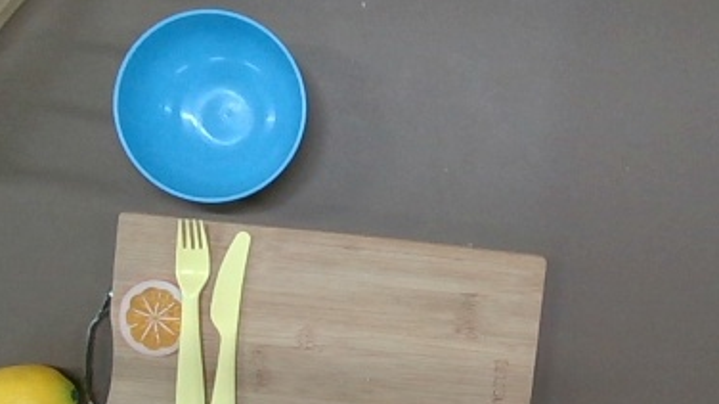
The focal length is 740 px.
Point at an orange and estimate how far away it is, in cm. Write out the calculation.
Position in the image: (152, 305)
Edge pixels: (150, 280), (150, 355)
Span in the image = 355 − 280 = 75 px
Actual span ≈ 5.7 cm
Depth = focal length × actual span ÷ span in the image = 740 × 5.7 ÷ 75 = 56.2 cm
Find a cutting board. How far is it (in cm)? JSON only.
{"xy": [389, 349], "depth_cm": 57.6}
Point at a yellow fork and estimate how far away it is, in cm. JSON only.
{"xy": [190, 242], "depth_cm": 56.1}
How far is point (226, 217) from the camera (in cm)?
57.6
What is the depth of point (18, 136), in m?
0.566
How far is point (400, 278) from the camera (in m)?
0.574
